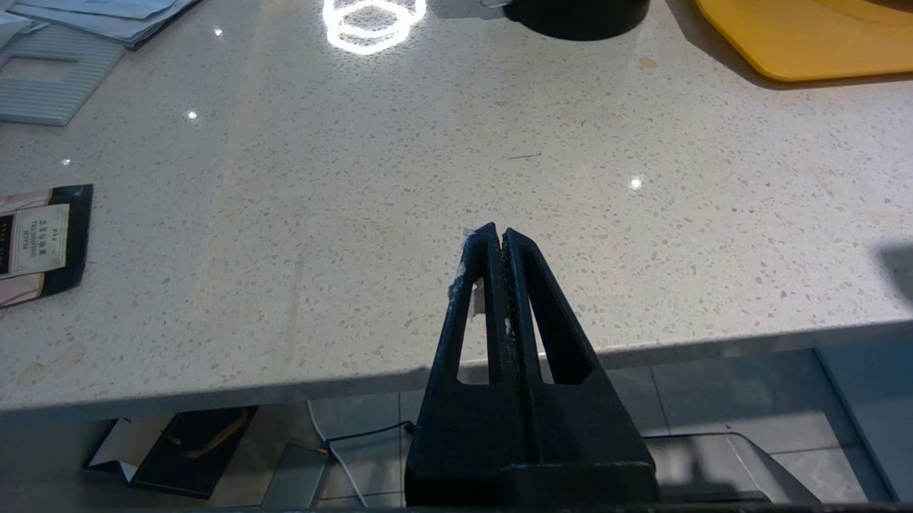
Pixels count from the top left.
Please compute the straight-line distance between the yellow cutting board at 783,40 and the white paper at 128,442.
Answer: Roughly 1.070 m.
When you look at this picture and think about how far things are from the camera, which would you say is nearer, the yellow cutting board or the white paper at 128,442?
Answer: The yellow cutting board.
